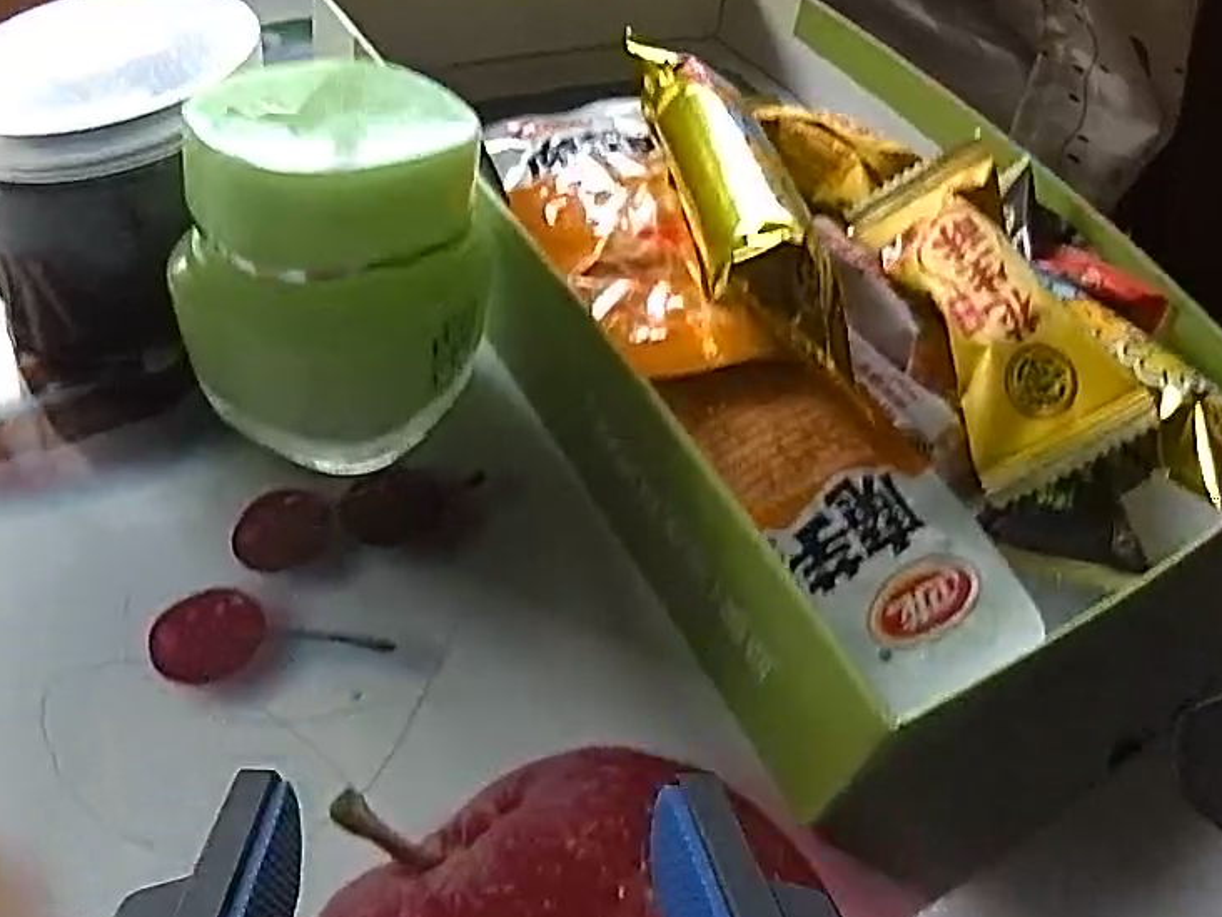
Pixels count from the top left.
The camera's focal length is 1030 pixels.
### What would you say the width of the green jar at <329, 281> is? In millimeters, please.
57 millimeters

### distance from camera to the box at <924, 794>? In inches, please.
6.2 inches

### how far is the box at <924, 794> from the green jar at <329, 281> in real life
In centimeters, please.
13.0 centimeters

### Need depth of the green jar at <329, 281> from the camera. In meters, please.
0.159 meters

